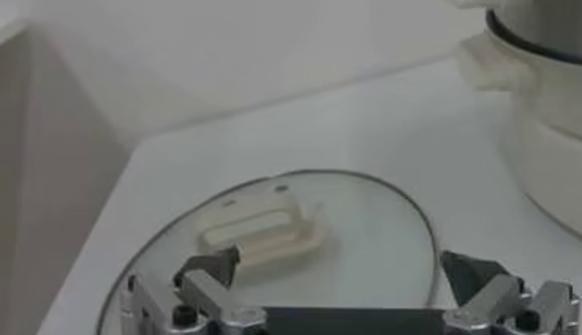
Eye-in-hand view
### Taking 10 inches as the threshold, is the point at [326, 16] beyond it from the camera?
Yes.

### How long would a straight line from the point at [263, 2] to the point at [546, 233] be in inches?
Straight line: 17 inches.

### Let me know the depth of the point at [238, 198]. Report lengths in inches.
21 inches from the camera.

### The point at [263, 2] or the point at [498, 233]: which one is nearer the camera?
The point at [498, 233] is the nearer one.

### Could you estimate how far the point at [339, 215] is from the camera in inches?
I'd say 19 inches.

### Let me know the depth of the point at [546, 233]. Report lengths in inches.
It's about 15 inches away.

